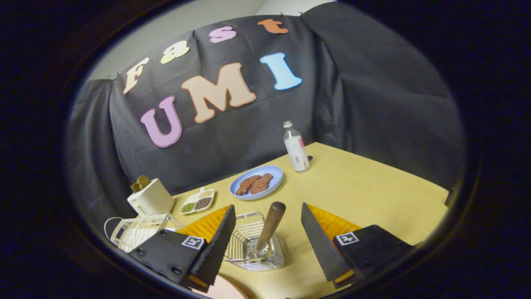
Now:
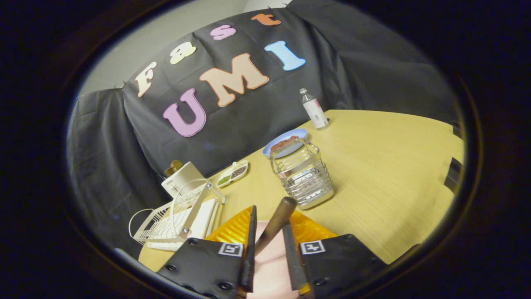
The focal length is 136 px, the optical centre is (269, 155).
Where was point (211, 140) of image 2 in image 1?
[183, 157]
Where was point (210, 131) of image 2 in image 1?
[184, 146]
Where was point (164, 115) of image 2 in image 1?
[141, 120]
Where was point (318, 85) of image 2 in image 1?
[309, 111]
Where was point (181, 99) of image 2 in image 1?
[159, 105]
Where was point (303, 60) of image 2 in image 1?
[299, 79]
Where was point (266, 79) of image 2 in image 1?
[253, 96]
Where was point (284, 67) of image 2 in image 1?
[276, 85]
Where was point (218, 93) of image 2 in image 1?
[196, 106]
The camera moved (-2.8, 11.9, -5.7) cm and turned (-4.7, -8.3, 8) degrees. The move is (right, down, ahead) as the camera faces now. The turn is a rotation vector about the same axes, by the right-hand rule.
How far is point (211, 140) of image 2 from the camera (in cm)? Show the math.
Same point in image 1: (183, 157)
Lens distortion: too large to triangulate
Depth by eye ≈ 81.2 cm
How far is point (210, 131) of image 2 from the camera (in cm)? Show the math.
Same point in image 1: (184, 146)
Lens distortion: too large to triangulate
Depth by eye ≈ 79.1 cm
